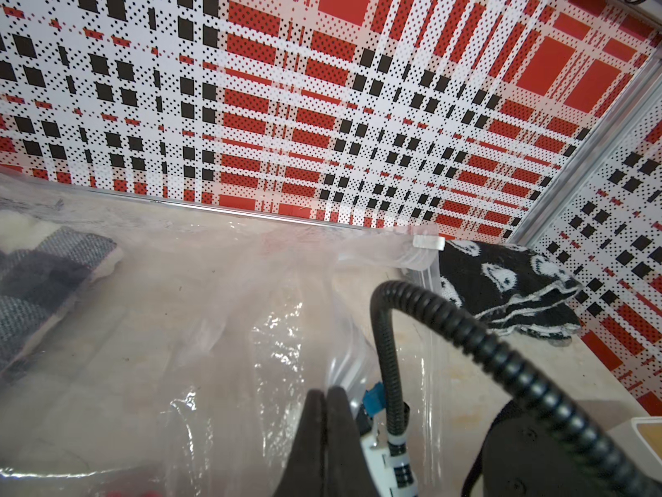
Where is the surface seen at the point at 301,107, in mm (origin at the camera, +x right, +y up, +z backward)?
(-50, 220, -461)

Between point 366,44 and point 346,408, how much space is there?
0.475 meters

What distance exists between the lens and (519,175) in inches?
24.43

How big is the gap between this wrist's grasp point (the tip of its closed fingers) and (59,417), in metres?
0.269

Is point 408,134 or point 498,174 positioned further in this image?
point 498,174

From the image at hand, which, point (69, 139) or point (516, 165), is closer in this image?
point (69, 139)

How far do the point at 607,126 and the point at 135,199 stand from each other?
2.949 feet

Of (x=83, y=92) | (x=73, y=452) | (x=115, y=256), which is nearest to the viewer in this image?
(x=73, y=452)

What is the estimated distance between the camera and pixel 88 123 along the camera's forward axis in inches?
16.30

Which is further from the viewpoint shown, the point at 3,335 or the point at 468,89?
the point at 468,89

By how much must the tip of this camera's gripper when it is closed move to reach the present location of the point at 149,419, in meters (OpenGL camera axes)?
(-0.157, -0.091, -0.145)

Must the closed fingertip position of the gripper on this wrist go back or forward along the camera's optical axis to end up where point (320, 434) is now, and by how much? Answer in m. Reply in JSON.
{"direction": "back", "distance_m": 0.021}

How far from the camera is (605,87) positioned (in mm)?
526

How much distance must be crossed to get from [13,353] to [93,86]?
1.141 ft

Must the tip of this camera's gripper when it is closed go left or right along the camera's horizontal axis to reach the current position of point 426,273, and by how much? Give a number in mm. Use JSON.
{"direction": "right", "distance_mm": 155}

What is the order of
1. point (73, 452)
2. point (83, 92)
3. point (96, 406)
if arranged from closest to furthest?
point (73, 452)
point (96, 406)
point (83, 92)

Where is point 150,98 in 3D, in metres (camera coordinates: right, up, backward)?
(-0.272, 0.212, -0.410)

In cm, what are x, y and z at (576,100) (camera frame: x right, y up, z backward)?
(46.1, 25.9, -53.4)

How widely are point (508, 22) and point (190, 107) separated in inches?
19.96

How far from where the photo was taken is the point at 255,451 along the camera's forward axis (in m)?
0.247

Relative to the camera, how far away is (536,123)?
55.2 cm

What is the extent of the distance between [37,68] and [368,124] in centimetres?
48.3

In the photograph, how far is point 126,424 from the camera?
23.4 cm

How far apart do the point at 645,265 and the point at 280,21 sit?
72.2 cm

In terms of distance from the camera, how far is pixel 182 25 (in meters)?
0.364

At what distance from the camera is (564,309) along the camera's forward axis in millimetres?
493

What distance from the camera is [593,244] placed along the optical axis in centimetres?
59.0
